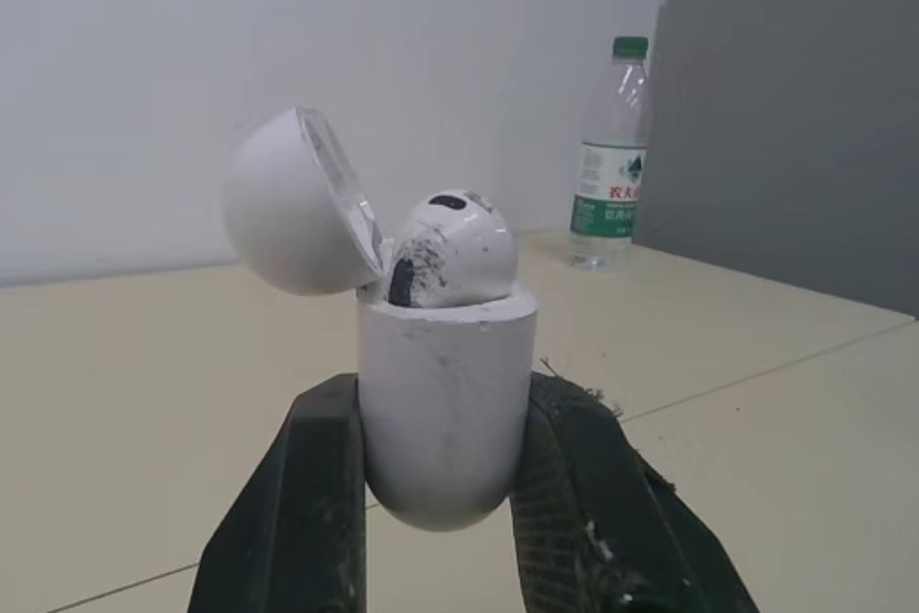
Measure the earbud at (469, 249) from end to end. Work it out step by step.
Real size ≈ 1.4 cm
Edge pixels: (394, 249), (515, 249)
Size in pixels = 515 − 394 = 121 px
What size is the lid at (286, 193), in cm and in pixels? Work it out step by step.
Real size ≈ 1.9 cm
Edge pixels: (258, 131), (332, 293)
Size in pixels = √((332 − 258)² + (293 − 131)²) = 178 px
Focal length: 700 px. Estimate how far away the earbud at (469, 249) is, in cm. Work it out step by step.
Depth = focal length × real size ÷ size in pixels = 700 × 1.4 ÷ 121 = 8.1 cm
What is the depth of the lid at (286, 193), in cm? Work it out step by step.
Depth = focal length × real size ÷ size in pixels = 700 × 1.9 ÷ 178 = 7.5 cm
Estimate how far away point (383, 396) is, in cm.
8.0
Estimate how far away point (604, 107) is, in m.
0.67
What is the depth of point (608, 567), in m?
0.06
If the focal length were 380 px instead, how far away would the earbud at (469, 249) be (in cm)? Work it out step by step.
Depth = focal length × real size ÷ size in pixels = 380 × 1.4 ÷ 121 = 4.4 cm
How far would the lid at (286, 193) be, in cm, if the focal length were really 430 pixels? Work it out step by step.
Depth = focal length × real size ÷ size in pixels = 430 × 1.9 ÷ 178 = 4.6 cm
